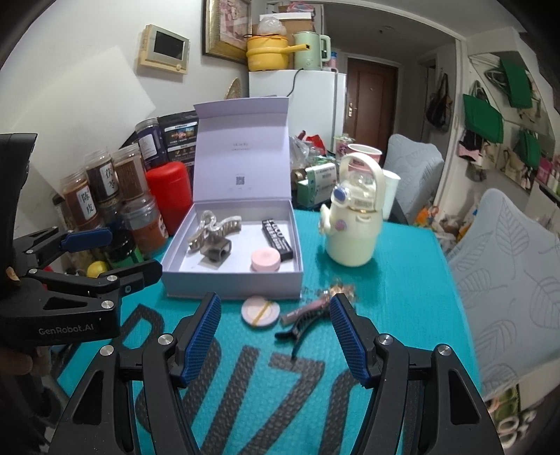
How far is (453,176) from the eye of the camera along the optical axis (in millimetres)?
1386

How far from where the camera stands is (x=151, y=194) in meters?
0.380

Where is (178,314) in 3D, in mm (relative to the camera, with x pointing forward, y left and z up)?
(292, 149, -116)

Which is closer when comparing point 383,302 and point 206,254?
point 383,302

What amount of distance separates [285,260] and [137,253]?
11.24 inches

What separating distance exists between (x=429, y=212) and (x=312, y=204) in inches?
70.30

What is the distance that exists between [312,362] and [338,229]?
200 millimetres

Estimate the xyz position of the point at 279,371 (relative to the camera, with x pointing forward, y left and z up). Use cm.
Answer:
(22.9, -0.4, -16.3)

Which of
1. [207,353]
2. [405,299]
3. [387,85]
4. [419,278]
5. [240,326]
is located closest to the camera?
[207,353]

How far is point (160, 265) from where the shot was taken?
0.141 metres

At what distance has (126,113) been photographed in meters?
0.353

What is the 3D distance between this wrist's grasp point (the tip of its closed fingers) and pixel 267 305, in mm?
180

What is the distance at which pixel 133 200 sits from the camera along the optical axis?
0.345 m

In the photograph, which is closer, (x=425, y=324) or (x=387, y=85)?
(x=425, y=324)

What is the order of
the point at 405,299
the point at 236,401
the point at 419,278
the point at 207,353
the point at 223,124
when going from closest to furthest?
the point at 236,401
the point at 207,353
the point at 405,299
the point at 419,278
the point at 223,124

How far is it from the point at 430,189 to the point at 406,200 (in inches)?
3.78

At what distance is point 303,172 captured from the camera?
61.8 centimetres

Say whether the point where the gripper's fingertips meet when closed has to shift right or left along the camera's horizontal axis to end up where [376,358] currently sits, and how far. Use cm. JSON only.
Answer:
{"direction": "right", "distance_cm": 4.0}

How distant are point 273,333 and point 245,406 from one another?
110 millimetres

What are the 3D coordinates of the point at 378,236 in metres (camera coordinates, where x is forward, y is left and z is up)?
(0.446, -0.232, 0.004)

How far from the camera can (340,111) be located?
36.38 inches

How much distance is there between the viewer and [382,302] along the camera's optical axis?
0.309 meters

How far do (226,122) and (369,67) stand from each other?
3848 millimetres

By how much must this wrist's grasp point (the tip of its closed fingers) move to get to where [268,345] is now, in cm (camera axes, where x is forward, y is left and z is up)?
(12.9, 1.0, -10.4)

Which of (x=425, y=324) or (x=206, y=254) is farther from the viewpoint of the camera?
(x=206, y=254)

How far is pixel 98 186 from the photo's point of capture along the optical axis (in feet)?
0.970

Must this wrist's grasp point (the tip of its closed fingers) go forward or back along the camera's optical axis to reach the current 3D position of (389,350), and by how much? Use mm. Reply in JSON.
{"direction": "back", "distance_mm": 60}
